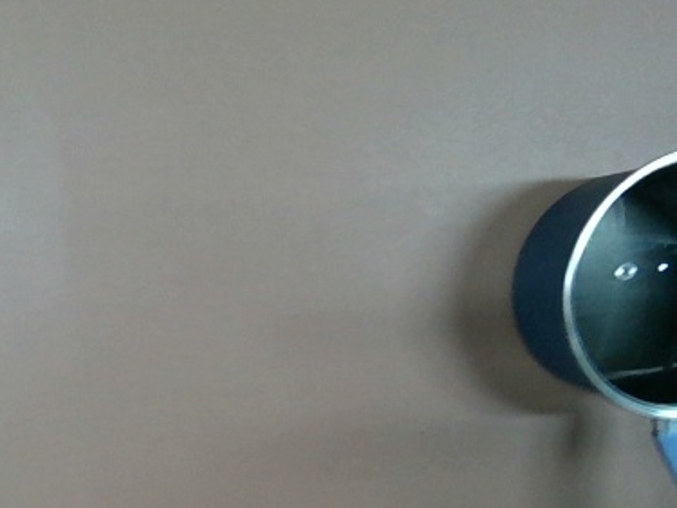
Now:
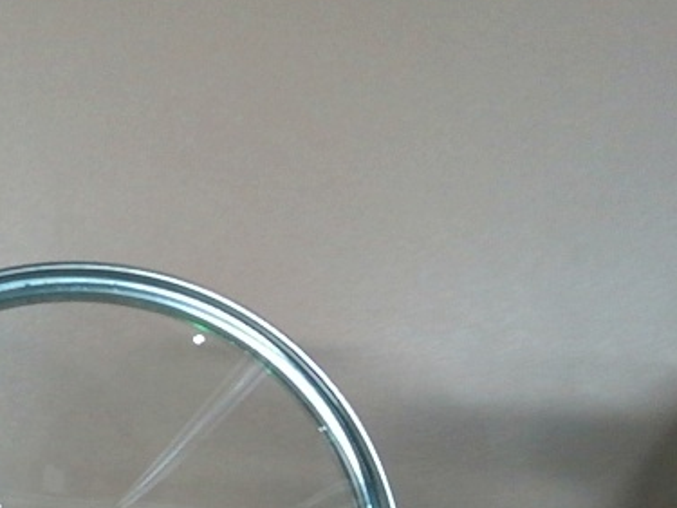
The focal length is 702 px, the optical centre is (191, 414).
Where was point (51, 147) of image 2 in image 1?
[46, 93]
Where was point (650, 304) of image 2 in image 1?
[464, 144]
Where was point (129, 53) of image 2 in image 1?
[87, 21]
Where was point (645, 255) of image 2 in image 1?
[457, 110]
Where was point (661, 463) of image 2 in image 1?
[483, 254]
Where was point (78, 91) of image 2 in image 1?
[58, 52]
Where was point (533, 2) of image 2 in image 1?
out of view
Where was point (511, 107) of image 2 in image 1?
[352, 18]
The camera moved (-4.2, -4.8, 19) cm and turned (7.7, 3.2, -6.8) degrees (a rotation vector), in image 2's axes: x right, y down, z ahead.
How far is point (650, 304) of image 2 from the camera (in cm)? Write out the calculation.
Match in image 1: (464, 144)
Lens distortion: small
Corrected for the turn = (464, 144) rotated by (-7.7, -3.2, 6.8) degrees = (433, 281)
Parallax in x = 433 - 650 = -217 px
Pixels from centre = 433 - 191 = 242 px
Depth = (focal length * move right - pixels from centre * move ahead) / parallax = (702 * (-4.2) - 242 * 19) / (-217) = (-2948.4 - 4598) / (-217) = -7546.4 / (-217) = 34.8 cm
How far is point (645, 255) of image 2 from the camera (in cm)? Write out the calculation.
Match in image 1: (457, 110)
Lens distortion: small
Corrected for the turn = (457, 110) rotated by (-7.7, -3.2, 6.8) degrees = (429, 250)
Parallax in x = 429 - 645 = -216 px
Pixels from centre = 429 - 191 = 238 px
Depth = (focal length * move right - pixels from centre * move ahead) / parallax = (702 * (-4.2) - 238 * 19) / (-216) = (-2948.4 - 4522) / (-216) = -7470.4 / (-216) = 34.6 cm
